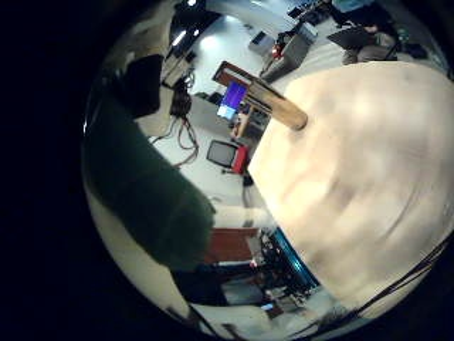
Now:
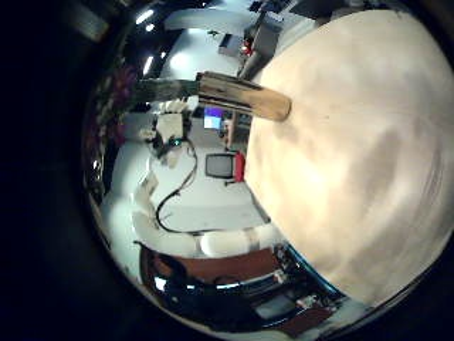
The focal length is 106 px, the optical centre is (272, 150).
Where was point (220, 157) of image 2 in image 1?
[224, 145]
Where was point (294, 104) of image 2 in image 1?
[309, 120]
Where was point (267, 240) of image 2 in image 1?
[259, 221]
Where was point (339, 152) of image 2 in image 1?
[332, 161]
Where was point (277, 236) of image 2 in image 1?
[268, 220]
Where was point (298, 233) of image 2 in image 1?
[289, 217]
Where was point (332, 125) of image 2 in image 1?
[332, 143]
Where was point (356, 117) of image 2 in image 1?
[348, 141]
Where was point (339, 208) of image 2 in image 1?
[324, 198]
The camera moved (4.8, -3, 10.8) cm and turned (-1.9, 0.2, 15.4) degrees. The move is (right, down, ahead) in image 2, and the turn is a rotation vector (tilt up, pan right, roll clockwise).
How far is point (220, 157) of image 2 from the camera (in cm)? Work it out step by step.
In image 1: (224, 145)
Lens distortion: small
Corrected for the turn = (224, 145) rotated by (1.9, -0.2, -15.4) degrees = (223, 155)
Shift in x = 223 − 220 = 3 px, too small to triangulate
Estimated depth ≈ 195.2 cm
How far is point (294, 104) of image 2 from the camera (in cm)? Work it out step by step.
In image 1: (309, 120)
Lens distortion: small
Corrected for the turn = (309, 120) rotated by (1.9, -0.2, -15.4) degrees = (299, 107)
Shift in x = 299 − 294 = 5 px, too small to triangulate
Estimated depth ≈ 33.3 cm
